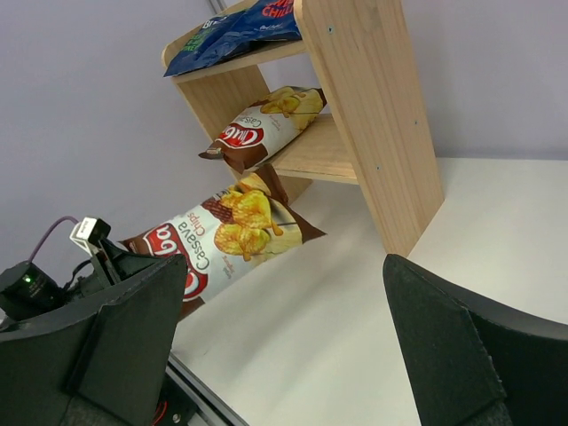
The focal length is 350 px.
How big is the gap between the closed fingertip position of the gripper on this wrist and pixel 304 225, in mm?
379

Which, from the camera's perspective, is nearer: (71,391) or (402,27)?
(71,391)

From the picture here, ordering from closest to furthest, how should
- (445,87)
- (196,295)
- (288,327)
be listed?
(196,295), (288,327), (445,87)

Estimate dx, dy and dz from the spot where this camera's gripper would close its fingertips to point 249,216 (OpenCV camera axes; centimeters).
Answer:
(-5.3, -1.9, 35.6)

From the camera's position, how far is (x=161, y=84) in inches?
34.13

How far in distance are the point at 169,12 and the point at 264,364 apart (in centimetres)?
84.3

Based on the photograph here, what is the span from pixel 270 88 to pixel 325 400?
2.751 feet

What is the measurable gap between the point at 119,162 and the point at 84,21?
1.005 feet

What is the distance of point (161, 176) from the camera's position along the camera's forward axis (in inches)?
35.65

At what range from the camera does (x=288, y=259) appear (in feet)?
2.604

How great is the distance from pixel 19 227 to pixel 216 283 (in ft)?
1.699

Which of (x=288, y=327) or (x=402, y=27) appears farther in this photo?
(x=288, y=327)

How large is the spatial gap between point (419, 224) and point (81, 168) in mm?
737

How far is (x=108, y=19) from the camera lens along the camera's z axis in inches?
30.25

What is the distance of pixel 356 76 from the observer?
1.536ft

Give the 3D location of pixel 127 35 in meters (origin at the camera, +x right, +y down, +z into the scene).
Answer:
(-0.372, -0.420, 0.798)

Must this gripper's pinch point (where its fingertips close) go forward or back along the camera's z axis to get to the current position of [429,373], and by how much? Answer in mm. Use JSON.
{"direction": "back", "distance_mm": 46}

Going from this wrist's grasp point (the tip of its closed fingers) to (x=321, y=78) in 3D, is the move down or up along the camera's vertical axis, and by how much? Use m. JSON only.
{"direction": "up", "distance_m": 0.193}

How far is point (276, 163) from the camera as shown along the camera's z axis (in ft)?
2.259

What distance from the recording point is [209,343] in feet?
2.322

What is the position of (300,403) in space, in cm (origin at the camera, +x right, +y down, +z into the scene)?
(2.0, 28.8, 53.3)

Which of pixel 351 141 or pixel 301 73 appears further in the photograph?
pixel 301 73

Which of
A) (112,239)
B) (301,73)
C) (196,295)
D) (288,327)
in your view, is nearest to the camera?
(196,295)

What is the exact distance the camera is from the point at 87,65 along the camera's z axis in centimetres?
75.4

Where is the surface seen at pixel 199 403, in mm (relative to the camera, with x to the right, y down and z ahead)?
(-156, 330, 609)

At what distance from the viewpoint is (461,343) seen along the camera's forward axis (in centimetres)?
8.4

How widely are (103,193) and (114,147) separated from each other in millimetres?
112
